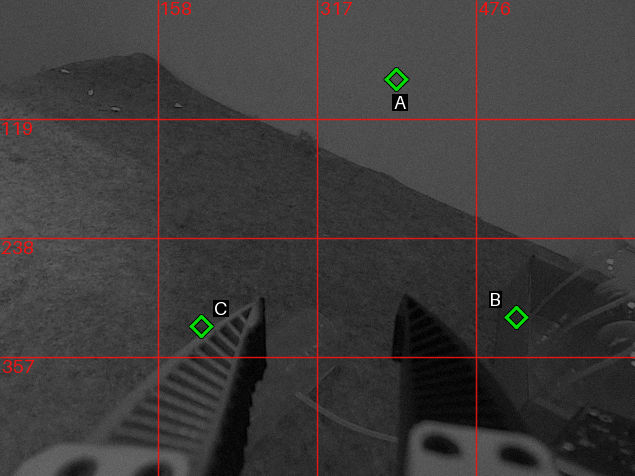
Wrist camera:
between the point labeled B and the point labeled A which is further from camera the point labeled A
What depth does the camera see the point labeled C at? 0.30m
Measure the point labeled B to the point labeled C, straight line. 0.23m
